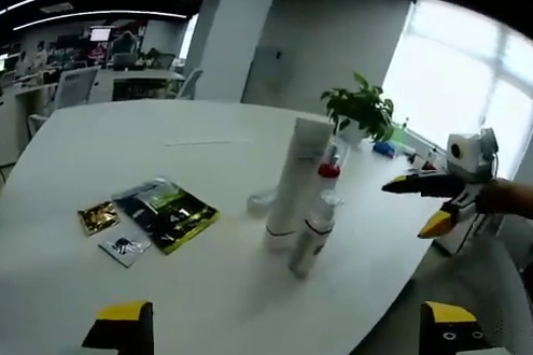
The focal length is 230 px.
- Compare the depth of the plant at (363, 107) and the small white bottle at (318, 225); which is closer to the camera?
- The small white bottle.
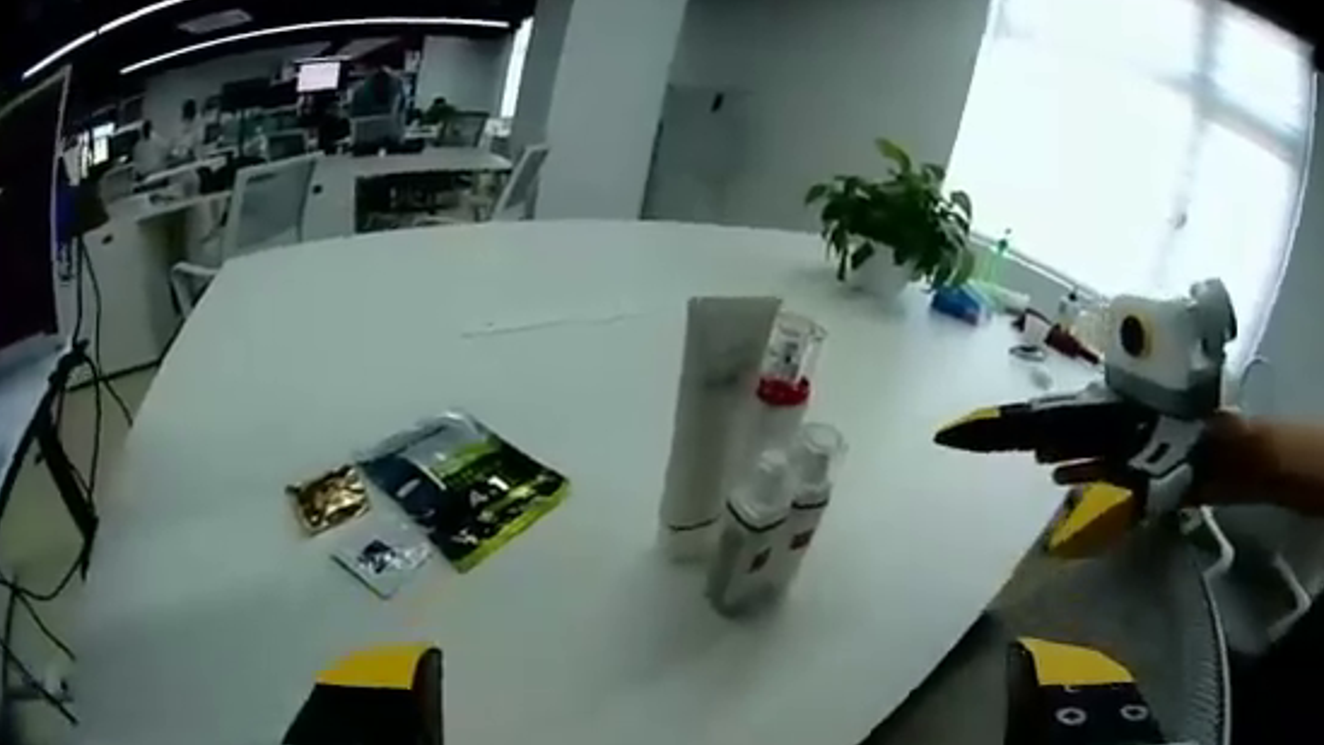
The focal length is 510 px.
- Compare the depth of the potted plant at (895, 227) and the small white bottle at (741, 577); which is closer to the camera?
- The small white bottle.
